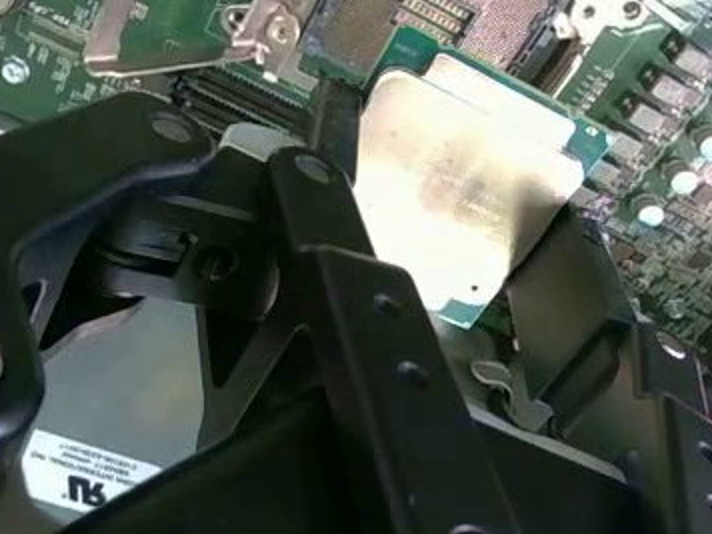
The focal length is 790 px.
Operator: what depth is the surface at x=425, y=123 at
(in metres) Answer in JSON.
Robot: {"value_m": 0.14}
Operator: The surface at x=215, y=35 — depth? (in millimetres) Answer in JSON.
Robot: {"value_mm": 225}
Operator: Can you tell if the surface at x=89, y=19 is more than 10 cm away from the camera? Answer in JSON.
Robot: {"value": true}
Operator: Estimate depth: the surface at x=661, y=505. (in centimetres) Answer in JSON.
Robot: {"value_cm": 8}
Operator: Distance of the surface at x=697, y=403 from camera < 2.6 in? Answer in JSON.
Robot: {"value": false}
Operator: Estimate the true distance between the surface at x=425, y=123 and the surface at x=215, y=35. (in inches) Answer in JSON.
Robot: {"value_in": 4}
